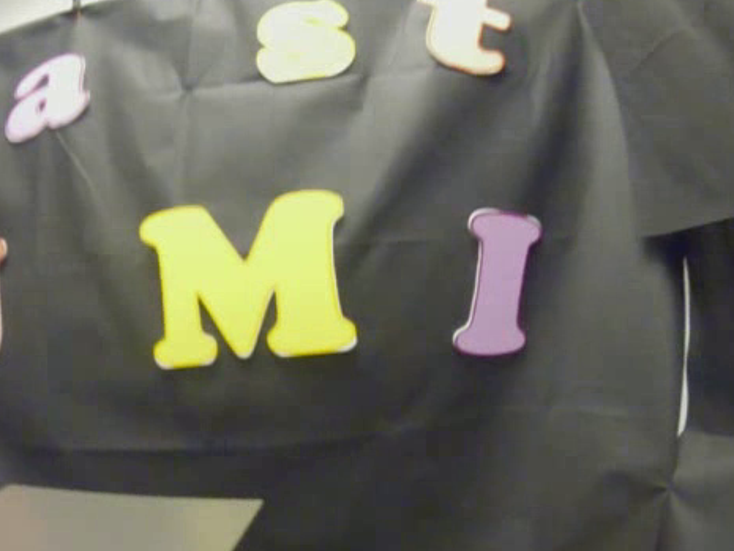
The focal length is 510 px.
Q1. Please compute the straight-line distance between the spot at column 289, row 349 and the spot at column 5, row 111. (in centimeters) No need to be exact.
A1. approximately 93 cm

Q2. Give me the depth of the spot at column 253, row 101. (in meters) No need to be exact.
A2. approximately 0.90 m

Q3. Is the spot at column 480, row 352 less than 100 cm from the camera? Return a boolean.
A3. true

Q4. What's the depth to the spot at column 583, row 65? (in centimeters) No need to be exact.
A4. approximately 92 cm

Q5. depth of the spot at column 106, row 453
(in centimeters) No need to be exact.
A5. approximately 81 cm

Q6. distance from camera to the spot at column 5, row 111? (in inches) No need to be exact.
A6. approximately 35 in

